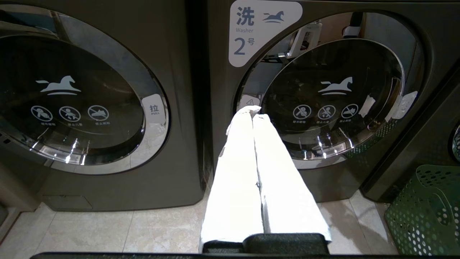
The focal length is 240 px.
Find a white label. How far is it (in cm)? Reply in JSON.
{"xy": [152, 101], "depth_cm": 65.5}
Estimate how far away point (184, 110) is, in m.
0.709
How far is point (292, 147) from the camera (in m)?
0.832
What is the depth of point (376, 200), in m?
1.117
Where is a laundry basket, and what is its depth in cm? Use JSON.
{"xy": [422, 218], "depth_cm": 82.8}
